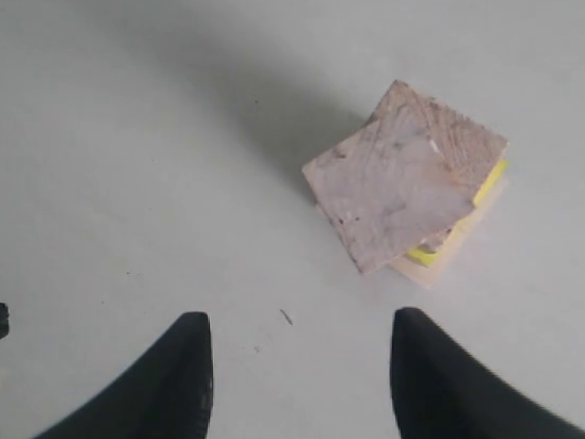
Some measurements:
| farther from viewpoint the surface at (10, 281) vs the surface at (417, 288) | The surface at (10, 281) |
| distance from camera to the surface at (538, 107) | 370 millimetres |
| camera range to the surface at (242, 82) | 413 millimetres |
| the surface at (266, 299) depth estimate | 396 millimetres |
